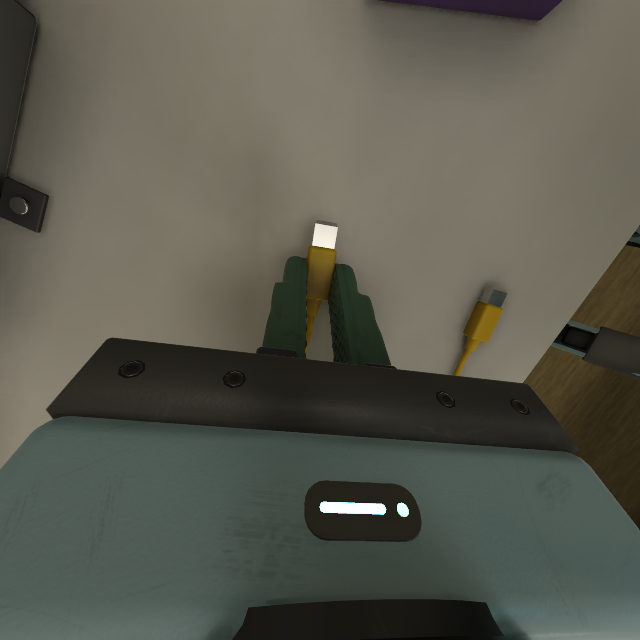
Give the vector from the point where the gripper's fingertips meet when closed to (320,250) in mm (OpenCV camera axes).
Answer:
(2, -12, -11)

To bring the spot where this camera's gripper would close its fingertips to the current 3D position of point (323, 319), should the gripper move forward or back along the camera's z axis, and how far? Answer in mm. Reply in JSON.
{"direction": "forward", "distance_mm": 50}

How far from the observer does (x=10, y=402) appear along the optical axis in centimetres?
19.6

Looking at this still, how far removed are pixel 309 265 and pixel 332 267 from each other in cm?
1.2

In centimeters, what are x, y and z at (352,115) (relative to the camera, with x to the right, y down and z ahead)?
(2.0, -12.5, 16.5)

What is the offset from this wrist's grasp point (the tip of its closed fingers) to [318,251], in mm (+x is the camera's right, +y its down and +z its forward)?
(1, -11, -11)

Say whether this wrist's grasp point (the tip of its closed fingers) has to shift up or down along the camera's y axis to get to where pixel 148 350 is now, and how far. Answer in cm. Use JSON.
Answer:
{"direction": "down", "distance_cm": 3.1}

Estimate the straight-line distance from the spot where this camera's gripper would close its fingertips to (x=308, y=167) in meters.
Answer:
0.075

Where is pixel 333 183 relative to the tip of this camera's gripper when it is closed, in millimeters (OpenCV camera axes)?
(10, -64, 24)

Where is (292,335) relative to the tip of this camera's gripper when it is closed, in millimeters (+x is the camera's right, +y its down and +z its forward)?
(-8, 30, -59)

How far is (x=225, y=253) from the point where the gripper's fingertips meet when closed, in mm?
72

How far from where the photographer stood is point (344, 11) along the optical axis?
0.495 ft

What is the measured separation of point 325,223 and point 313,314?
1.92 inches

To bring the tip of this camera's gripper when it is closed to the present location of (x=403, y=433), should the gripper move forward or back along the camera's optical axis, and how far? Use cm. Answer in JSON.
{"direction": "back", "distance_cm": 9.4}

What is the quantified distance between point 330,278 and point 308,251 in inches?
0.72

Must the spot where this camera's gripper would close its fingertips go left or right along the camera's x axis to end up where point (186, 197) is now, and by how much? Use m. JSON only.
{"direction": "left", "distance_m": 0.082}

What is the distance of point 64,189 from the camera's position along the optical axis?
6.38 inches

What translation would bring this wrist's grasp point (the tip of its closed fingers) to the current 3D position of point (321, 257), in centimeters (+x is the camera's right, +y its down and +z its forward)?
(0.2, -0.8, -1.0)

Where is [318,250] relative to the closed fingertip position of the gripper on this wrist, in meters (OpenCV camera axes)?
(0.001, -0.011, -0.011)

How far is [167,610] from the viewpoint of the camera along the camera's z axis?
32mm
